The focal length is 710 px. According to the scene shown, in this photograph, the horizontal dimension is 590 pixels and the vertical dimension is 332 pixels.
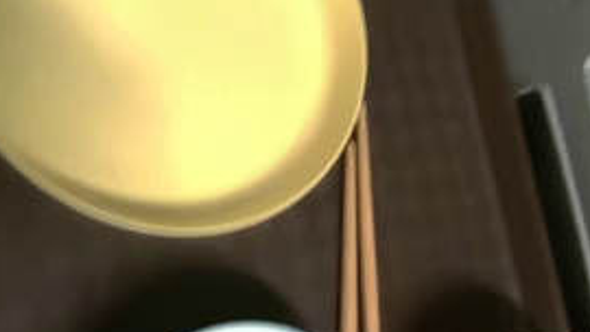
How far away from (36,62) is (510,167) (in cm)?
24.5

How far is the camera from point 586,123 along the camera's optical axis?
1.163 feet

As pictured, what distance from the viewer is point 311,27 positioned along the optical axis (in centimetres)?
33.6

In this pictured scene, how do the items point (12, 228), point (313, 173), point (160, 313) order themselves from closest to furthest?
point (12, 228) < point (160, 313) < point (313, 173)

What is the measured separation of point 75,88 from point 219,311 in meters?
0.107

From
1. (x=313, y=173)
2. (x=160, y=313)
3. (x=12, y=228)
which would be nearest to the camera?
(x=12, y=228)

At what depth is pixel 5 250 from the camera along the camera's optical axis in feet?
0.836

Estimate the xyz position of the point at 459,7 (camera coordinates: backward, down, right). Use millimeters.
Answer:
(-397, -86, 89)

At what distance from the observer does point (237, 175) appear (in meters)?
0.306

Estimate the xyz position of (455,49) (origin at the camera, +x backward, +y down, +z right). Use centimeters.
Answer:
(-39.1, -6.3, 8.6)

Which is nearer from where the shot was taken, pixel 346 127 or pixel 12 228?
pixel 12 228

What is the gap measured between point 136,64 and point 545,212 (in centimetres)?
22.0

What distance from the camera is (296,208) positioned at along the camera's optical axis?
320 millimetres

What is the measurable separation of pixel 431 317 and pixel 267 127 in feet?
0.398

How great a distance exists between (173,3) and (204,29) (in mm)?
17

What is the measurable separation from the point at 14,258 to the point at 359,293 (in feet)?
0.501

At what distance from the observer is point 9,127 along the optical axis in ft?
0.853

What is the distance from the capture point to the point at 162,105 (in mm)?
297

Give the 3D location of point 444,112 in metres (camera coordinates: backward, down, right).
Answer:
(-0.377, -0.028, 0.077)

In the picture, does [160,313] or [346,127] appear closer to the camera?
[160,313]

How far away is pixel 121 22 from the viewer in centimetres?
29.5

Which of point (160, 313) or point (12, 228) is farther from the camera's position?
point (160, 313)

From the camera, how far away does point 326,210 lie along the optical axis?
32.8cm
